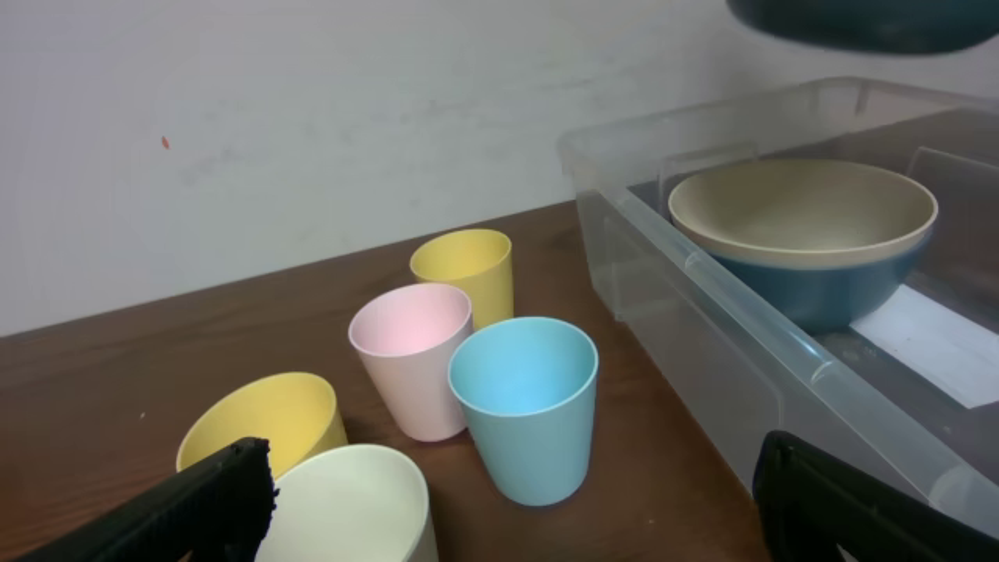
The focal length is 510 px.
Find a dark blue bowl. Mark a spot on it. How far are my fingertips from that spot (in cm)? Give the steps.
Where the fingertips would meet: at (498, 461), depth ~ 9.5 cm
Dark blue bowl: at (835, 289), depth ~ 31.7 cm
Ahead = object depth - fingertip depth = 31.7 - 9.5 = 22.2 cm
Right of the fingertips ~ 21.1 cm
Down from the fingertips ~ -2.9 cm
Distance = sqrt(ahead**2 + right**2 + down**2) = sqrt(22.2**2 + 21.1**2 + (-2.9)**2) = 30.8 cm
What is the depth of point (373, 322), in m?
0.32
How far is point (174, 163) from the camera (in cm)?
50.8
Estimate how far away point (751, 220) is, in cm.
40.9
